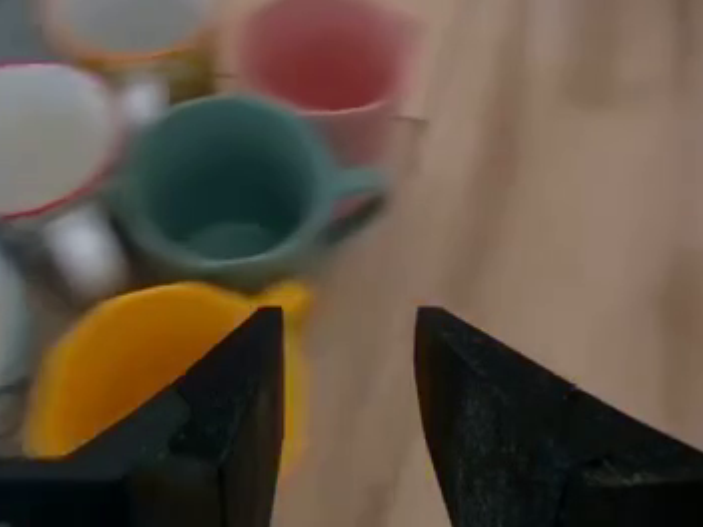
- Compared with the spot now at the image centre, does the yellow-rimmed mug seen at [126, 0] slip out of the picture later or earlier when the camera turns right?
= earlier
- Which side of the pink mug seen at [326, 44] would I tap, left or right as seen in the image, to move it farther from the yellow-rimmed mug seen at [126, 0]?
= left
